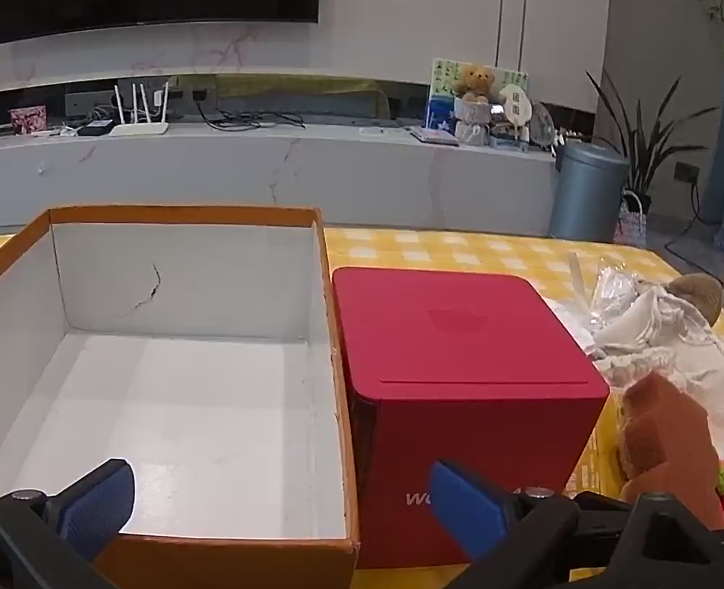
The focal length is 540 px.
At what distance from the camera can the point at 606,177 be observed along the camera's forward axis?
1658 millimetres

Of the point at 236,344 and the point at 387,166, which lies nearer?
the point at 236,344

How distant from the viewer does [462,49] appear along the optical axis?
186.9cm

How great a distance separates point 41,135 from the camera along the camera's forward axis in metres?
1.68

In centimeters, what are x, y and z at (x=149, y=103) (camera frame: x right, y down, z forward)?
(-72.9, -69.4, 175.2)

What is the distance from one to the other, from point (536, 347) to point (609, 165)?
1.64 metres

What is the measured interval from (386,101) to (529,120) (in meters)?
0.54

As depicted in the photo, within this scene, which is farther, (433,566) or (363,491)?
(433,566)

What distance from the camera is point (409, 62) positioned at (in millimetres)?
1867

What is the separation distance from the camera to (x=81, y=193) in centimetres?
167.0

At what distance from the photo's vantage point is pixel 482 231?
1.93m

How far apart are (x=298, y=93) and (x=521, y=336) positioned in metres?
1.82

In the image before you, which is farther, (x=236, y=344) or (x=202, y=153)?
(x=202, y=153)

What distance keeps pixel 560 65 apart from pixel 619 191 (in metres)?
0.59

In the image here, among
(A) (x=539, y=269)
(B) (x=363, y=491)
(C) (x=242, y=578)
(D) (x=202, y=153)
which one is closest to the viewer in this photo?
(C) (x=242, y=578)

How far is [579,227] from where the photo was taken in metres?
1.76

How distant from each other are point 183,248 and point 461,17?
1797 millimetres

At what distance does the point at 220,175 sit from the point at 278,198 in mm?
211

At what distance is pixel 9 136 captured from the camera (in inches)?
66.38

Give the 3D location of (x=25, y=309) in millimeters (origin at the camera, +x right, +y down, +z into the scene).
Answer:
(-237, 7, 334)

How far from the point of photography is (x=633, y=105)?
2.04 m

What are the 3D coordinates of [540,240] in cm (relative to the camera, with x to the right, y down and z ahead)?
(25.3, -7.7, 73.9)

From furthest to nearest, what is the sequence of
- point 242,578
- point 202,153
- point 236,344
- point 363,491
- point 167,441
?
point 202,153, point 236,344, point 167,441, point 363,491, point 242,578
